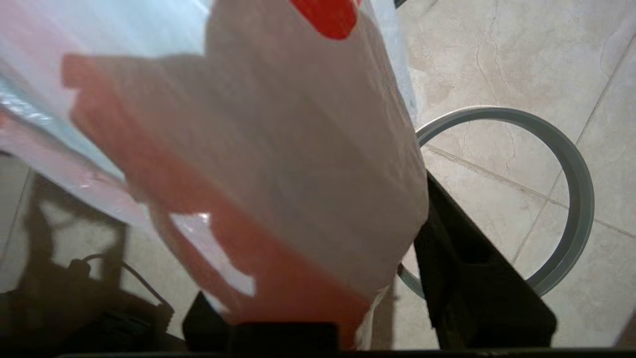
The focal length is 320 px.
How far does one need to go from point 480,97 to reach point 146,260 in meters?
0.465

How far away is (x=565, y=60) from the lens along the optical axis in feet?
1.221

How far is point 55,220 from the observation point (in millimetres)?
411

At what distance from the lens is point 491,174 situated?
393 mm

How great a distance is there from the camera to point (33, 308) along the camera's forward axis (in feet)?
1.402

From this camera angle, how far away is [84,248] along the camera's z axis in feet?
1.363

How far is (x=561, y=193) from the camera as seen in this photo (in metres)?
0.394

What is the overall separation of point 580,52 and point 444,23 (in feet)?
0.535

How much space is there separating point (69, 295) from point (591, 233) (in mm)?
682

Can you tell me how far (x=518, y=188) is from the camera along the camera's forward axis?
15.52 inches

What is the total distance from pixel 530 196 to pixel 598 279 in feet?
0.478

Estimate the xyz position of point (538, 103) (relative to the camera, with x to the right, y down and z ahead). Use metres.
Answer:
(0.263, -0.091, 0.379)

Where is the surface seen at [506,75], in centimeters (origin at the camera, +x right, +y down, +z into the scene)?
(22.2, -12.3, 37.6)

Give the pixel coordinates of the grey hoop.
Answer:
(571,164)

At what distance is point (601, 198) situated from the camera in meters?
0.393
